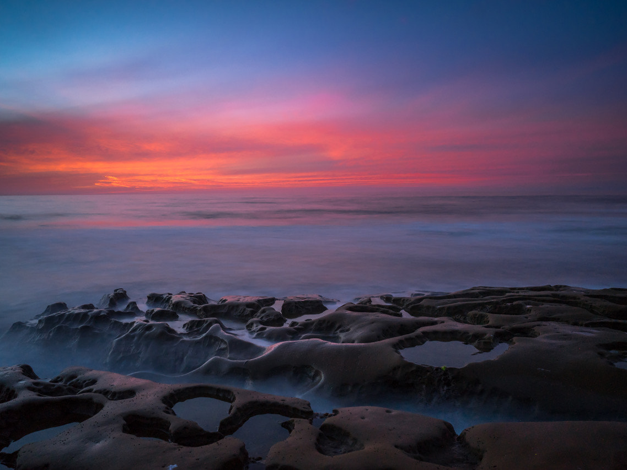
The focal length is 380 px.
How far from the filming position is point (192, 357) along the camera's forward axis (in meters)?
4.39

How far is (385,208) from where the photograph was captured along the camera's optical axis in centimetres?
3854

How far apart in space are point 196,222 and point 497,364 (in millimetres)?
24015

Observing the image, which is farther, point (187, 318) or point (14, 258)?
point (14, 258)

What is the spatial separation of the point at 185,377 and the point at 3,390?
156cm

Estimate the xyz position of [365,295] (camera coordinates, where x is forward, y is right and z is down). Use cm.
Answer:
(726, 100, 116)

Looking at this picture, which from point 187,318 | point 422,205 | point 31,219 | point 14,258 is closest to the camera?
point 187,318

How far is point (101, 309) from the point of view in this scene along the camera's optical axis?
5.53m

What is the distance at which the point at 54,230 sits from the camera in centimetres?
2018

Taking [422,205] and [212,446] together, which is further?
[422,205]

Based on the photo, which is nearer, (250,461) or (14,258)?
(250,461)

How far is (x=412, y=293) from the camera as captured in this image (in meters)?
7.28

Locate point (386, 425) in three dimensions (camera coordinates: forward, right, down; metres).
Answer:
(2.72, 0.52, 1.36)

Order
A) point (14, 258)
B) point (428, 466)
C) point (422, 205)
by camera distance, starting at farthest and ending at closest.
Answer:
point (422, 205), point (14, 258), point (428, 466)

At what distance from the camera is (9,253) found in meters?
12.8

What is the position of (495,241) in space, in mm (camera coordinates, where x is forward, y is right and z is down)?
(15305, 7265, 269)

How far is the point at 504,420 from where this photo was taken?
118 inches

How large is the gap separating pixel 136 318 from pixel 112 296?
1.46m

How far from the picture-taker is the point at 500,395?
10.5ft

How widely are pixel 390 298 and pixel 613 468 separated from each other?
4.55 metres

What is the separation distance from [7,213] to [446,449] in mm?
42790

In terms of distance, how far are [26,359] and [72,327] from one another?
61 cm

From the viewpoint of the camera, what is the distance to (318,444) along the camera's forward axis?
2.62 m
